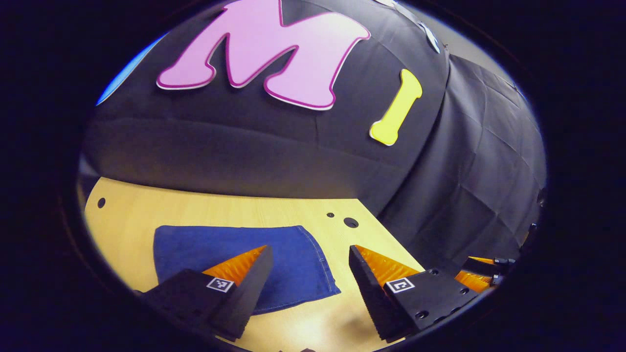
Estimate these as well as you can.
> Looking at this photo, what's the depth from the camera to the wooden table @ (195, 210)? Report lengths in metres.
Close to 0.351 m.
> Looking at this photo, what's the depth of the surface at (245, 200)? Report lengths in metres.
Close to 0.452 m.
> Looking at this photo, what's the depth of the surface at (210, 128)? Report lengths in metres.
Close to 0.241 m.
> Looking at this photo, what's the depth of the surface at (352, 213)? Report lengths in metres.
Close to 0.546 m.
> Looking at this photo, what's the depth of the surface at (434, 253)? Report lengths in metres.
Close to 0.487 m.
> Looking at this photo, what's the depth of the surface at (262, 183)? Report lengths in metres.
Close to 0.401 m.
